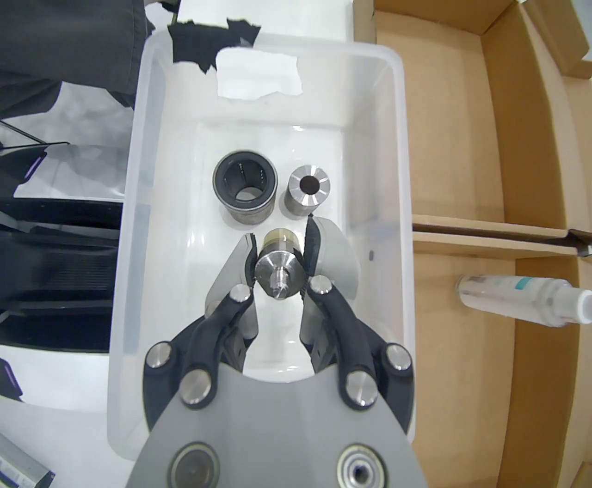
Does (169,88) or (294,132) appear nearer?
(169,88)

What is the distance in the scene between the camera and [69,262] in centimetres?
47.9

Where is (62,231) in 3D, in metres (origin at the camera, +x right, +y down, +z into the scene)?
(-0.573, -0.013, 0.529)

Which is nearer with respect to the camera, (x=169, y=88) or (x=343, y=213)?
(x=169, y=88)

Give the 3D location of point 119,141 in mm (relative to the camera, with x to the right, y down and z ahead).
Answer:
(-639, -360, 802)

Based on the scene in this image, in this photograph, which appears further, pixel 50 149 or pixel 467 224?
pixel 50 149

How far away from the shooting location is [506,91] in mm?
261

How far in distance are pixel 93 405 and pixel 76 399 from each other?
0.036m

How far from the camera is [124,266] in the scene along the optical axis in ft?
0.440

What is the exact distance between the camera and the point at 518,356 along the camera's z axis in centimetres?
24.3

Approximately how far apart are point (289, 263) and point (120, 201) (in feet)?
1.642

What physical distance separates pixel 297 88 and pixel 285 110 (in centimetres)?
3.4

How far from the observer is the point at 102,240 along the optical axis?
523mm

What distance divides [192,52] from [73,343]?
1.910 feet

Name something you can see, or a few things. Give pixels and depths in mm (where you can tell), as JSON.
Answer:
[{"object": "small fitting", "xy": [277, 270], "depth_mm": 107}, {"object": "dark sleeve", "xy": [245, 186], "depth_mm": 238}, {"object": "clear plastic bin", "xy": [402, 185]}, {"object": "silver slotted cylinder", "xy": [307, 189], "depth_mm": 201}]

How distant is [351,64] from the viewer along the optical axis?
176mm

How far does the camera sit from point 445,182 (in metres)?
0.262

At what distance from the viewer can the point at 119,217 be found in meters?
0.526
